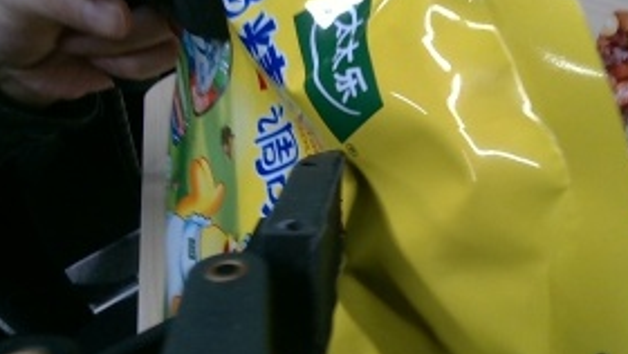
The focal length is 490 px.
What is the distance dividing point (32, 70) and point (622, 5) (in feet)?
1.157

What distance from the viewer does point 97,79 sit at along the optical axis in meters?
0.260

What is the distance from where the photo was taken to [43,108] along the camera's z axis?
0.277m

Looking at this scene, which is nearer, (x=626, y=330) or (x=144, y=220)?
(x=626, y=330)

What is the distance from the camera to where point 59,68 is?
0.815 ft

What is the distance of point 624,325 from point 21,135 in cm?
30.9

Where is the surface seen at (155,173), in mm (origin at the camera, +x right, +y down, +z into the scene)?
(-124, -3, 406)

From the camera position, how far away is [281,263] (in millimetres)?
74

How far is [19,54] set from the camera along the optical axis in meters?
0.232

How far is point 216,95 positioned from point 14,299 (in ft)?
1.321

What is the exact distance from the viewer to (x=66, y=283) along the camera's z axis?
19.95 inches

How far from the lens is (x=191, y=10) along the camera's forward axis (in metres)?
0.157

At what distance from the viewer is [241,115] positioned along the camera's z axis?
0.522ft

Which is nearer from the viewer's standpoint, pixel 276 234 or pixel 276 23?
pixel 276 234

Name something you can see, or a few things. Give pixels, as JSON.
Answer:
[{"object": "yellow spout pouch", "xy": [431, 108]}]

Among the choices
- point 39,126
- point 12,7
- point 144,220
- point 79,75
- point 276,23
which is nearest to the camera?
point 276,23

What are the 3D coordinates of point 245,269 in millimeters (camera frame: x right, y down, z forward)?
(-9, 13, 71)

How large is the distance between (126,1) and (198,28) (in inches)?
2.56
